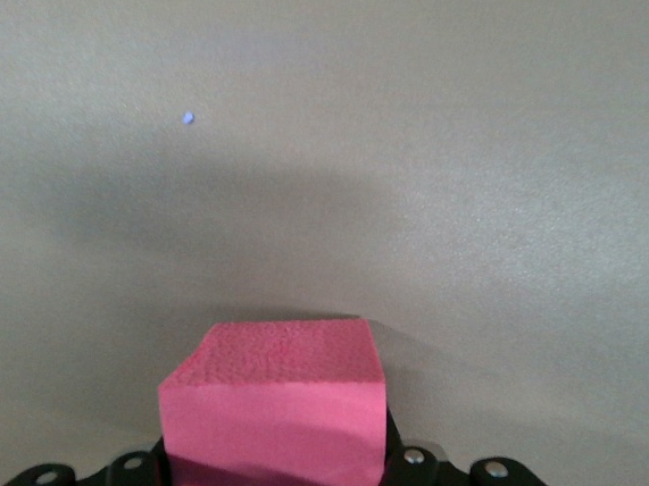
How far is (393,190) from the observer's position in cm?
17.0

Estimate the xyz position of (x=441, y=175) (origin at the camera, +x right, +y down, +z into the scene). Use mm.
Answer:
(44, -26, 169)

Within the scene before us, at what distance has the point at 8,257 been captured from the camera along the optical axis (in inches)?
7.13

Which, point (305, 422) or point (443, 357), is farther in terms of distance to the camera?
point (443, 357)

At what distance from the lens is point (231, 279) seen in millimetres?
176

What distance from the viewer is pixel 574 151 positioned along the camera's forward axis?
16.5 centimetres

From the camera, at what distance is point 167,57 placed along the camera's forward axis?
171 millimetres

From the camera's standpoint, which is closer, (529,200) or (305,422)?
(305,422)

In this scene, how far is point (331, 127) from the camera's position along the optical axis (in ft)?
0.557

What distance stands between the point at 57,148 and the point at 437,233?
156 mm

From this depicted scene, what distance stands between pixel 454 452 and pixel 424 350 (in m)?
0.044

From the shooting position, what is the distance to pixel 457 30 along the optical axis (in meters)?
0.165

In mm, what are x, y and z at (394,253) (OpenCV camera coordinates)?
(27, 4, 172)

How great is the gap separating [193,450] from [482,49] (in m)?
0.164

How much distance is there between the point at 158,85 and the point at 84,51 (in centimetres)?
3.3

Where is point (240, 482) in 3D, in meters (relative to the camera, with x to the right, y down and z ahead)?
(-0.022, 0.061, 0.110)

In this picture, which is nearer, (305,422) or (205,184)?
(305,422)

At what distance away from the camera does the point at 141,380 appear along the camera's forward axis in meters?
0.181

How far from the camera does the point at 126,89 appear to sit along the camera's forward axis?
0.173 meters

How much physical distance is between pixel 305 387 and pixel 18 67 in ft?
0.567

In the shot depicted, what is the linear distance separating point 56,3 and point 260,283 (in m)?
0.137
